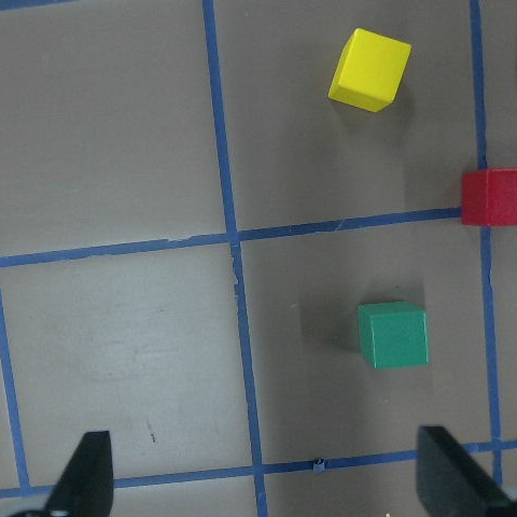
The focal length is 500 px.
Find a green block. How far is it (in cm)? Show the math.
Pixel: (392, 327)
Edges: (360, 337), (425, 332)
Span in the image = √((425 - 360)² + (337 - 332)²) = 65 px
Actual span ≈ 5.7 cm
Depth = focal length · actual span / span in the image = 500 · 5.7 / 65 = 43.8 cm
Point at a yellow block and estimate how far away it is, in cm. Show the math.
Pixel: (373, 59)
Edges: (340, 61), (400, 81)
Span in the image = √((400 - 340)² + (81 - 61)²) = 63 px
Actual span ≈ 5.3 cm
Depth = focal length · actual span / span in the image = 500 · 5.3 / 63 = 42.1 cm
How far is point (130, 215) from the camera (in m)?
0.478
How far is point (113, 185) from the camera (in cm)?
47.5
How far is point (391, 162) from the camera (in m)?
0.470
